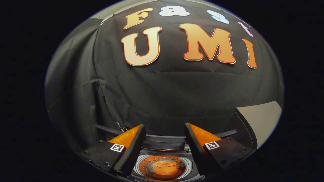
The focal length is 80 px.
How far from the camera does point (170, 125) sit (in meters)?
0.738

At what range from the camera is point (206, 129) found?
0.674m

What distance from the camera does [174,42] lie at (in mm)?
409

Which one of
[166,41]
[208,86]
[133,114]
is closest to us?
[166,41]

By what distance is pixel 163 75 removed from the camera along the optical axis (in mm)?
540

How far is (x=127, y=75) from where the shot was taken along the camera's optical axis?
0.600 m

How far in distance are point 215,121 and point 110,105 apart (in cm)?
96.4

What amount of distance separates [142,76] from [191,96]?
0.385m

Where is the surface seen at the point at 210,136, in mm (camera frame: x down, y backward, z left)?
(68, -90, -66)

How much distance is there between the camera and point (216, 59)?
0.403m

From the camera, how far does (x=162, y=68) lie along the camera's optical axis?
51.3cm

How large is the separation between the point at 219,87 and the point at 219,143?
545 mm

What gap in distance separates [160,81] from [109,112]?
581 millimetres

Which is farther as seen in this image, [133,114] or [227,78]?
[133,114]

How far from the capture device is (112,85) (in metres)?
0.625

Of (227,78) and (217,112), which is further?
(217,112)

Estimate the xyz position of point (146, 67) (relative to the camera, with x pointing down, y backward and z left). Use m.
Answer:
(-0.213, -0.535, 0.124)

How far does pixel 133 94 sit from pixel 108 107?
0.293m

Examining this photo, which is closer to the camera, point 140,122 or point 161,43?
point 161,43

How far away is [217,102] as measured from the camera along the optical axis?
0.536 m

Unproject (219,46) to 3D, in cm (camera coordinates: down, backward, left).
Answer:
(-34.7, -34.8, -34.4)

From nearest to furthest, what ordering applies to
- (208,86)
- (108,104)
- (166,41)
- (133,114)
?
1. (166,41)
2. (208,86)
3. (108,104)
4. (133,114)

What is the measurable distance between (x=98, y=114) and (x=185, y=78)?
2.619 ft
